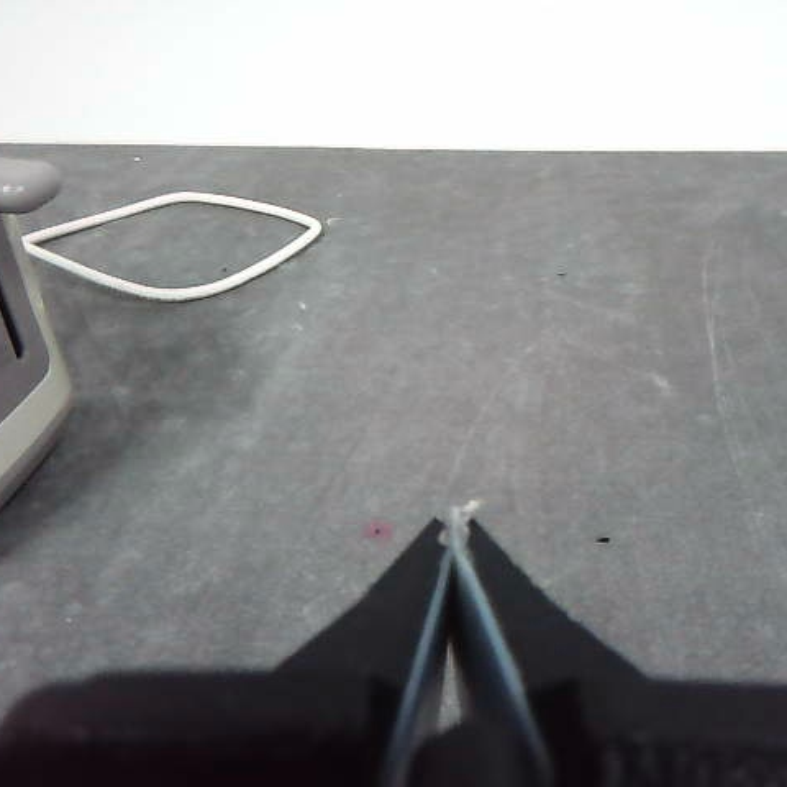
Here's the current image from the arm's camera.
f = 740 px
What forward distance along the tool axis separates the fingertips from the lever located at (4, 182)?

Roughly 13.4 cm ahead of the tips.

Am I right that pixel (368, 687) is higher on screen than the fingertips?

No.

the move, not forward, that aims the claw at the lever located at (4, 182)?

Slide 14.8 cm left and 4.8 cm up.

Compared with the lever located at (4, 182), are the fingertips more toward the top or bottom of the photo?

The fingertips are closer to the bottom edge than the lever located at (4, 182).

